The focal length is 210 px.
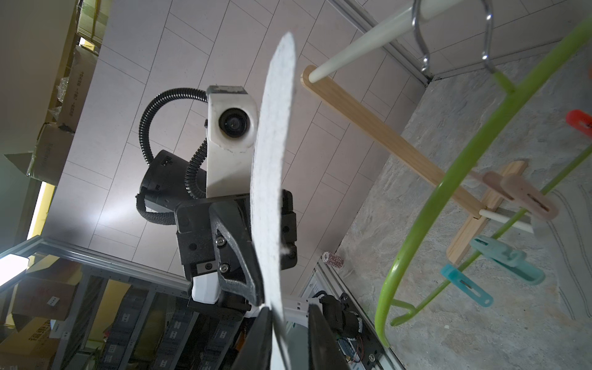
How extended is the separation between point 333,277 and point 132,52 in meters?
0.938

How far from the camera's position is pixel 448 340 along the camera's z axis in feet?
1.366

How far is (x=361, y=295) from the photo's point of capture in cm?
64.4

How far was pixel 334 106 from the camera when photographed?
1.010 ft

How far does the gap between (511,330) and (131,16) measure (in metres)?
1.077

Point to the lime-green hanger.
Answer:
[449,179]

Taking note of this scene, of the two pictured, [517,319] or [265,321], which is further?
[517,319]

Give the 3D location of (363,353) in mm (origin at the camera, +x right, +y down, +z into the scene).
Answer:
(206, 392, 553)

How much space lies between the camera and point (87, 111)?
61.6 centimetres

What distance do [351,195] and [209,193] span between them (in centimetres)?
74.4

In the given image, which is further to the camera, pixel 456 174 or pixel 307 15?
pixel 307 15

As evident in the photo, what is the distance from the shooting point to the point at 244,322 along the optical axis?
156.2 cm

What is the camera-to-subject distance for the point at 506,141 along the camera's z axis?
0.454 meters

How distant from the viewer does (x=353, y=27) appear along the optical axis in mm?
678

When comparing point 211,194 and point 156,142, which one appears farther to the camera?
point 156,142

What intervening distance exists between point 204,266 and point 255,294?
90 mm

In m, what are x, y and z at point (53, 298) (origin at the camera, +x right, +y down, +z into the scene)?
(-2.003, 0.811, 1.769)

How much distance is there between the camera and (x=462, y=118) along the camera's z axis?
0.565 meters
